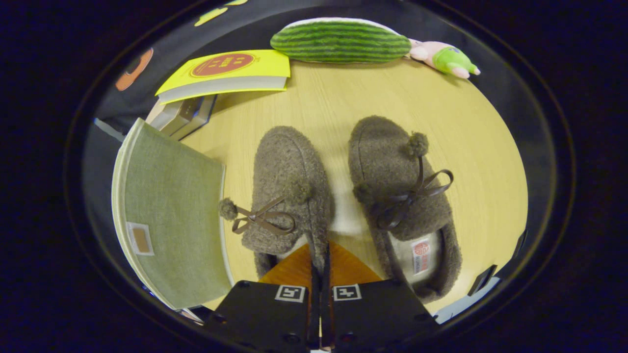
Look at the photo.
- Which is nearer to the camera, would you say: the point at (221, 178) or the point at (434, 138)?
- The point at (434, 138)
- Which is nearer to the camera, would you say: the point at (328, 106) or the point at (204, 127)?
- The point at (328, 106)
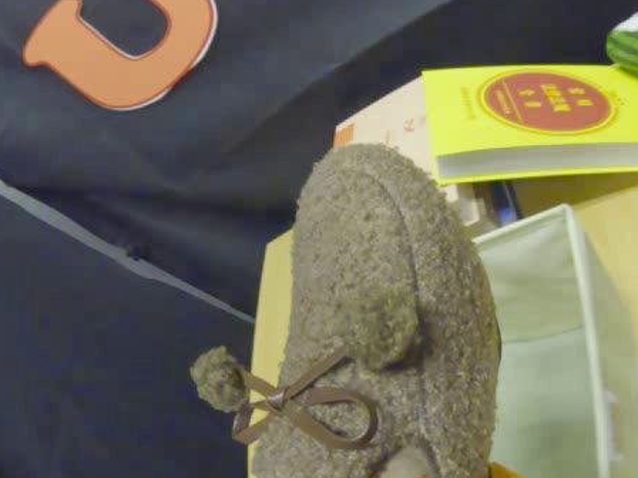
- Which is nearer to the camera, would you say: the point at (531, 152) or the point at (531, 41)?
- The point at (531, 152)
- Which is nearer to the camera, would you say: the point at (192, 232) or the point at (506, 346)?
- The point at (506, 346)
